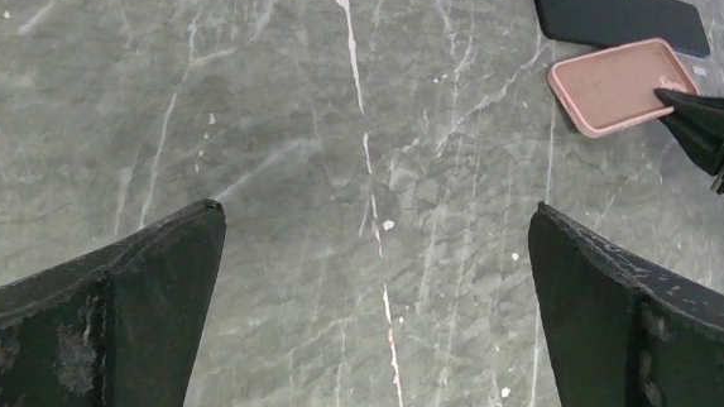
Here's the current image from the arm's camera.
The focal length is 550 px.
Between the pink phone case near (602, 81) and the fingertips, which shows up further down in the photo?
In the photo, the fingertips appear further down.

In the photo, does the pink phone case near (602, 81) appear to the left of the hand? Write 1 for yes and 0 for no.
0

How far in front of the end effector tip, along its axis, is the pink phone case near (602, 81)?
I'd say 29.2 cm.

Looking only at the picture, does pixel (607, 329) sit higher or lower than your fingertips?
Pixel (607, 329) is lower in the picture.

